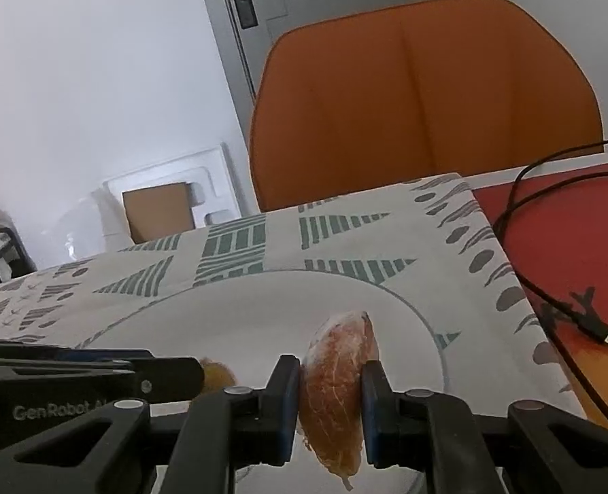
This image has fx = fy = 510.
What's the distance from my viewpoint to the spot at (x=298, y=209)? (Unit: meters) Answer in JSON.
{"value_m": 0.469}
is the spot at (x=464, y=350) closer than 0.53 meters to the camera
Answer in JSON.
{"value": true}
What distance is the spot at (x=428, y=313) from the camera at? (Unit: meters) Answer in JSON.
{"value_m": 0.281}
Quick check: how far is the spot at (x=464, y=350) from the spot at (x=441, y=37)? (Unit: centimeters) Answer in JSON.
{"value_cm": 56.5}
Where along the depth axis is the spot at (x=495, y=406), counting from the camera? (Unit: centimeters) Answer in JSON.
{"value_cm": 20.1}
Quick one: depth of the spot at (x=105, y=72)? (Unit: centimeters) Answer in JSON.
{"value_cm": 157.1}
